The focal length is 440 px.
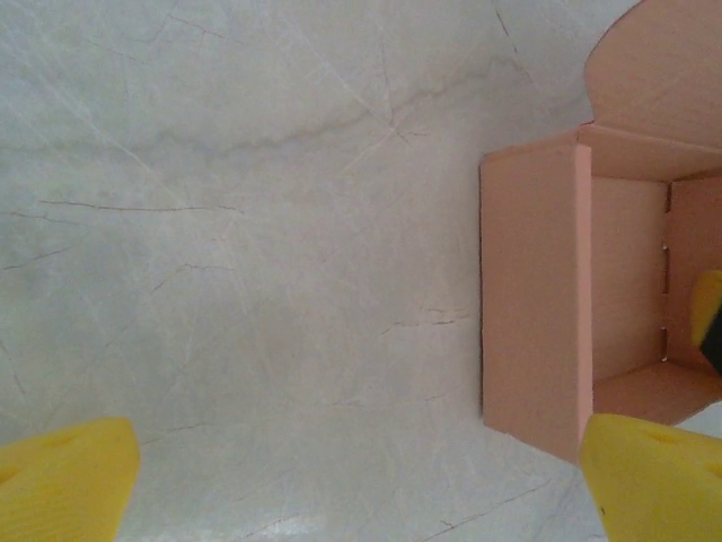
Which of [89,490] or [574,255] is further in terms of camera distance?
[574,255]

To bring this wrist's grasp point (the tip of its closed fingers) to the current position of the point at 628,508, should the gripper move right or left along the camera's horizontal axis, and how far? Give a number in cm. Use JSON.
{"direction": "right", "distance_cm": 4.9}

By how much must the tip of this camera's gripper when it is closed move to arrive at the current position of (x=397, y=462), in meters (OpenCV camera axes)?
(0.014, 0.030, 0.060)

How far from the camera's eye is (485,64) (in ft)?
0.538

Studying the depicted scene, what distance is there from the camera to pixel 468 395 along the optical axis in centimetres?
16.9

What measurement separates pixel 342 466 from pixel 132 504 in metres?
0.060

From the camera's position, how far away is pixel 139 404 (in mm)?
108

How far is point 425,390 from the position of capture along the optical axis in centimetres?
15.7

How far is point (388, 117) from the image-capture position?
0.466ft

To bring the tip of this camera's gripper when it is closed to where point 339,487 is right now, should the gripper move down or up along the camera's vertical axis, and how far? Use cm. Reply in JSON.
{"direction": "down", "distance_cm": 3.3}

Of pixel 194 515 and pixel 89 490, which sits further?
pixel 194 515

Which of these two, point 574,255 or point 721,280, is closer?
point 574,255

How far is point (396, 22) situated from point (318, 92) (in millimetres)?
39

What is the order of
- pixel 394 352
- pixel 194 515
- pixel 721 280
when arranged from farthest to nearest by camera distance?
pixel 721 280 > pixel 394 352 > pixel 194 515

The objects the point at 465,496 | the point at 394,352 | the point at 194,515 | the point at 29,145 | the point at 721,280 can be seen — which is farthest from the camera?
the point at 721,280

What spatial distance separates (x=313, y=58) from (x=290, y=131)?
23 mm

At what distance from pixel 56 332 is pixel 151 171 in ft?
0.139

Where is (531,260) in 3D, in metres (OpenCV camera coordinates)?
(0.058, -0.004, 0.145)

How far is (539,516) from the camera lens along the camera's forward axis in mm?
199

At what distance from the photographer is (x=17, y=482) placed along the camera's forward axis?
2.56 inches

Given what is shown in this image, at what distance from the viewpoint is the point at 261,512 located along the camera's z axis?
4.97 inches

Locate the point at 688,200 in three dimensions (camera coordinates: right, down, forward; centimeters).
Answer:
(16.6, -3.6, 21.8)

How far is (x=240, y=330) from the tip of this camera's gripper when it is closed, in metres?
0.046

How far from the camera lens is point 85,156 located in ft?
0.323

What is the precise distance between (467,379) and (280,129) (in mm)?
112

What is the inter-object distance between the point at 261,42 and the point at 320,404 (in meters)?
0.105

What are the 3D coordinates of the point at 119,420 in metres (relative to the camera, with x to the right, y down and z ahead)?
(-0.047, 0.030, 0.088)
